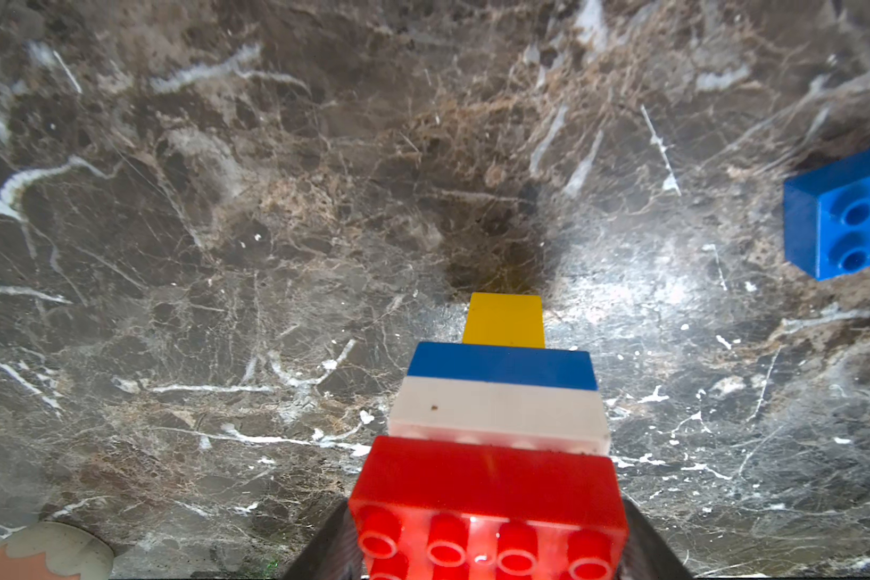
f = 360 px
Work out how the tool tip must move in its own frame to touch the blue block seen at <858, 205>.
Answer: 12.1 centimeters right / 6.7 centimeters up / 5.6 centimeters forward
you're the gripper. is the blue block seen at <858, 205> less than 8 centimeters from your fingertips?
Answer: no
